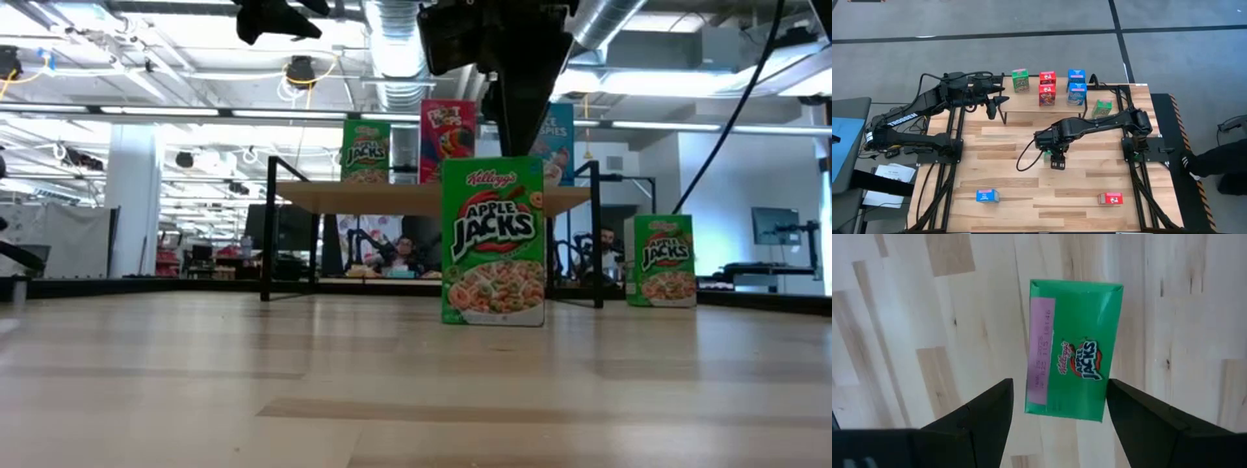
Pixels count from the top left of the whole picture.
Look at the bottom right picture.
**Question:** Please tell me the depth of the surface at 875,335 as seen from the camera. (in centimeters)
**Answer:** The camera sees the surface at 875,335 at a depth of 24.2 centimetres.

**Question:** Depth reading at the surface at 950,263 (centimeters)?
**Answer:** The estimated depth of the surface at 950,263 from the camera is 21.2 centimetres.

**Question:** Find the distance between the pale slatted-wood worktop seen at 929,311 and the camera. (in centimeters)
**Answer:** The pale slatted-wood worktop seen at 929,311 lies at roughly 22.8 centimetres from the camera.

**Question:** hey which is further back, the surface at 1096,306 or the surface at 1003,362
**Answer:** Of the surface at 1096,306 and the surface at 1003,362, the one sitting further away is the surface at 1003,362.

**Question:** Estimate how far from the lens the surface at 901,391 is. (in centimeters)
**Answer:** Seen from the camera, the surface at 901,391 lies at a depth of 26.1 centimetres.

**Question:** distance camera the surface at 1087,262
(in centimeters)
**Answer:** In this image, the depth of the surface at 1087,262 is roughly 20.0 centimetres.

